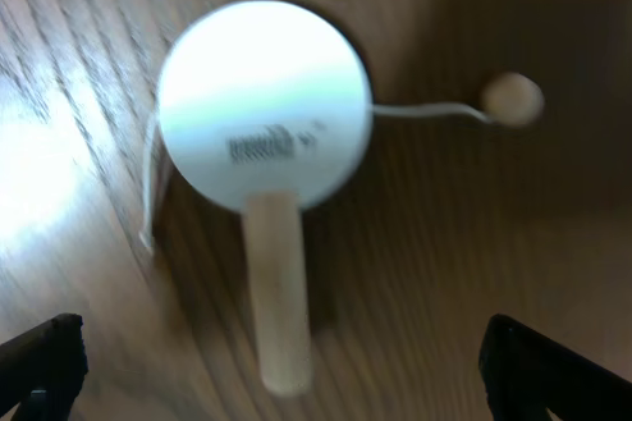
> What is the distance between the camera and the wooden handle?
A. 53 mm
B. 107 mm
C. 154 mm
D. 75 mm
B.
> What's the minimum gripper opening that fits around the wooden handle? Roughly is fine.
15 mm
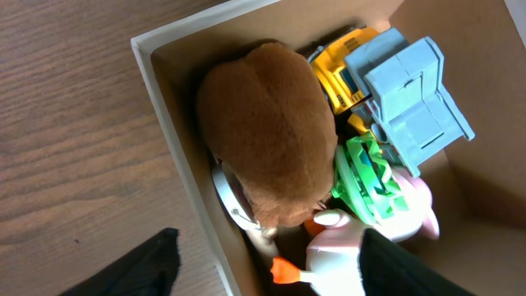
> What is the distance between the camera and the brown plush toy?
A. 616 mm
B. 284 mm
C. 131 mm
C.
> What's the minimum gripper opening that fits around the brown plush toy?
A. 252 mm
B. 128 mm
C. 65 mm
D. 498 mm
C.
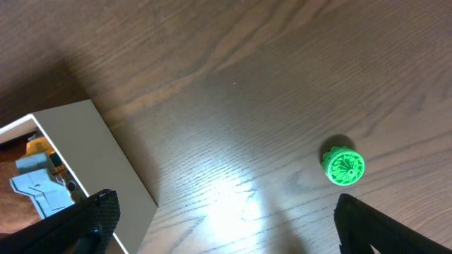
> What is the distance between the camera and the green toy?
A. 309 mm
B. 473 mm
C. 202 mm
A.
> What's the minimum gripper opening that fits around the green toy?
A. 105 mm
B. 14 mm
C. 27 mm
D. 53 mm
D.
